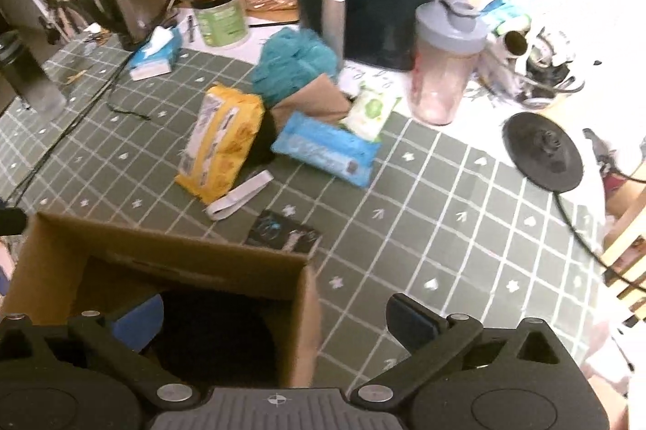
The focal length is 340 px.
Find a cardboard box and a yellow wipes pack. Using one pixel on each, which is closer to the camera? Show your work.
Cardboard box: at (76, 266), depth ~ 30.6 cm
Yellow wipes pack: at (228, 117), depth ~ 37.2 cm
Compare the depths: 30.6 < 37.2
Closer: cardboard box
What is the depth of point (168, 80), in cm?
56.7
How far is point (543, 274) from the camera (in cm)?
30.8
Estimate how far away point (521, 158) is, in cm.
37.6
